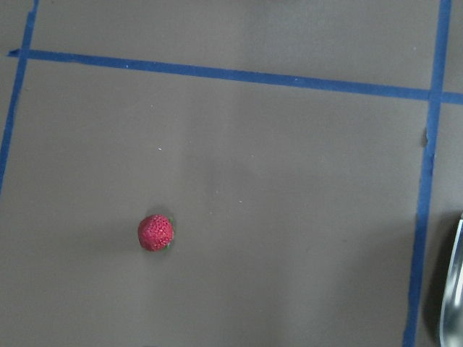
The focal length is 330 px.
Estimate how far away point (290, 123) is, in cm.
30.6
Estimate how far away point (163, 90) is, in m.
0.322
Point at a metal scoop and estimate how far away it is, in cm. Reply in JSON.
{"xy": [451, 325], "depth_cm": 26.1}
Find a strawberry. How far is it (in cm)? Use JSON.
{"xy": [155, 228], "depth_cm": 28.8}
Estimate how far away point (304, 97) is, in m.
0.307
